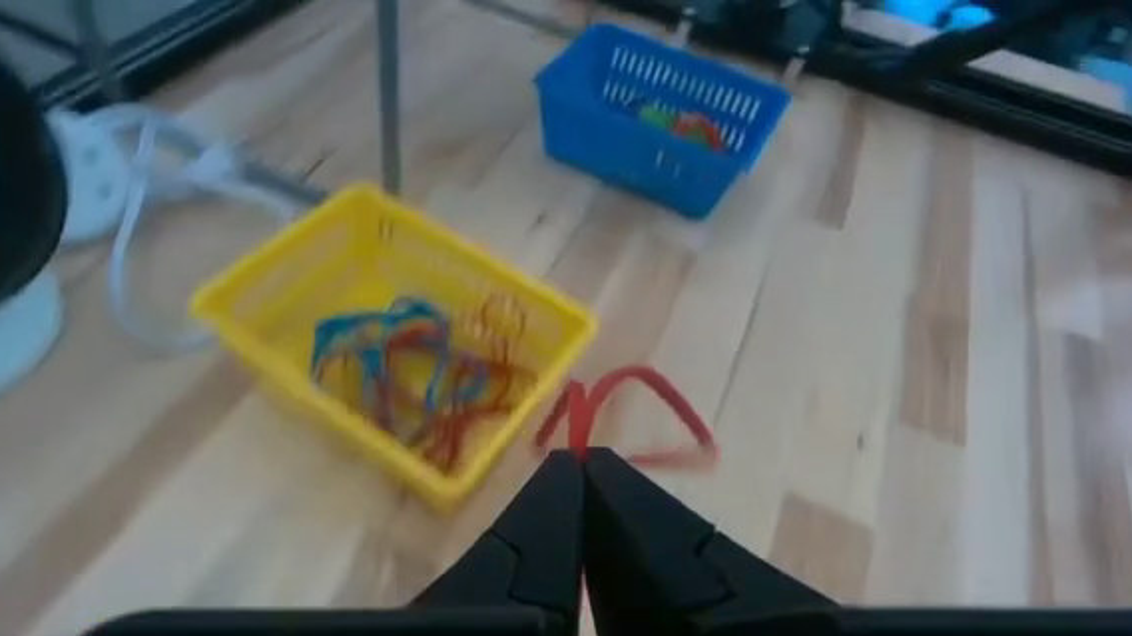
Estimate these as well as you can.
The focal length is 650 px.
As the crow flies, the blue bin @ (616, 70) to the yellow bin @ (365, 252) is 10.5 in.
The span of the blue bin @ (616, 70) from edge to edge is 6.1 in.
